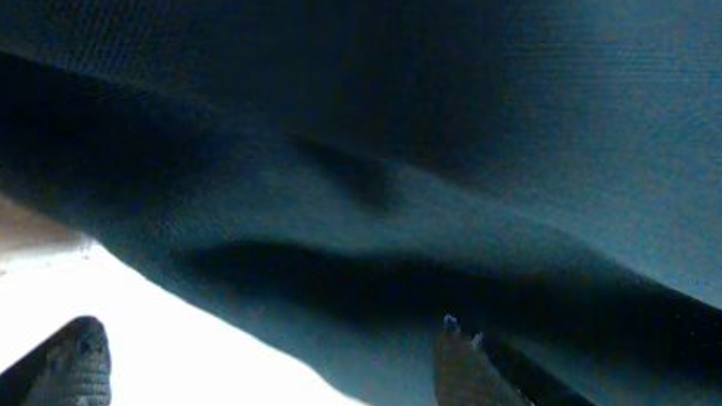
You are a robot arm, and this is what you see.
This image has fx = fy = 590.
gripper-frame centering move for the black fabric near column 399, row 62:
Right by 0.023 meters, then up by 0.039 meters.
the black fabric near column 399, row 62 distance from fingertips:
0.053 meters.
